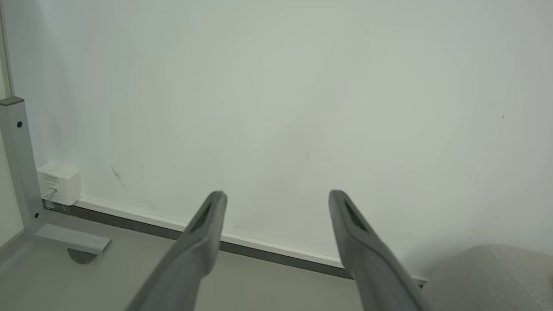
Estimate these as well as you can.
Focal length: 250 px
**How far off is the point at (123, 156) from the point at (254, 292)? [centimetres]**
49.4 cm

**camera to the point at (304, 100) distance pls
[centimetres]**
57.4 cm

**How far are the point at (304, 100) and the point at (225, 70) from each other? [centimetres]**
18.3 cm

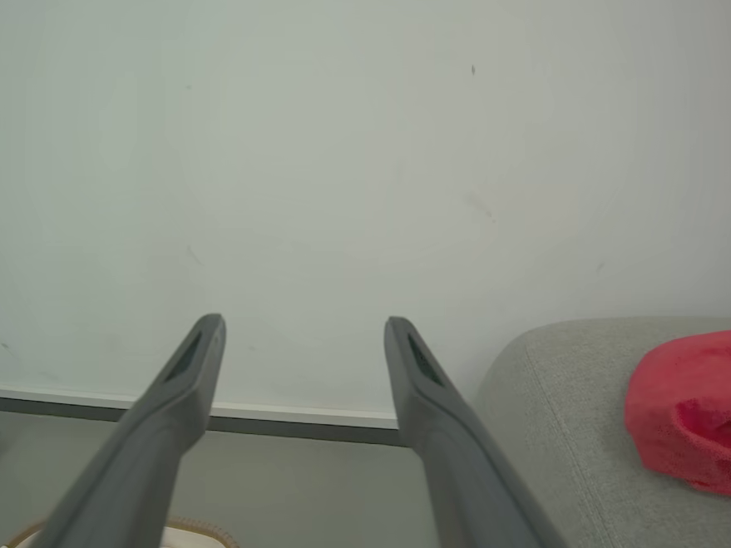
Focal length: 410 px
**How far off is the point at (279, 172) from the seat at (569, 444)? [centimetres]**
45.1 cm

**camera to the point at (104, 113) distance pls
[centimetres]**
53.9 cm

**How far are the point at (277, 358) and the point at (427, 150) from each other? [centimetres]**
40.2 cm

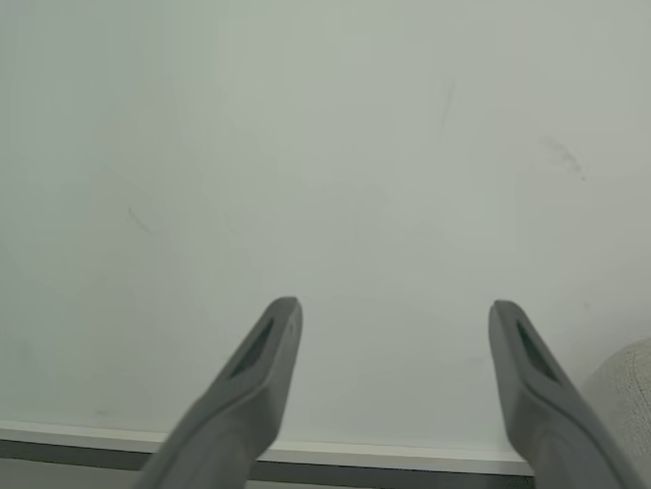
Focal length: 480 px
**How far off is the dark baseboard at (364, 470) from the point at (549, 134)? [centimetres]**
45.8 cm

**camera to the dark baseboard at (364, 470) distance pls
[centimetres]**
59.7 cm

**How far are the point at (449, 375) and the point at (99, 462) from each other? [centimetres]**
51.2 cm

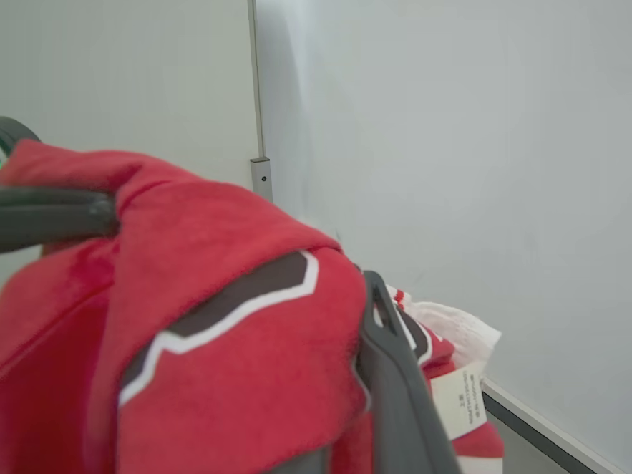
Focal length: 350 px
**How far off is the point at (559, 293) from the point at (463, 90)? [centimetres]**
34.4 cm

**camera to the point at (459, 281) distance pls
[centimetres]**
63.7 cm

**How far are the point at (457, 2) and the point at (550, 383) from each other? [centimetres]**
61.8 cm

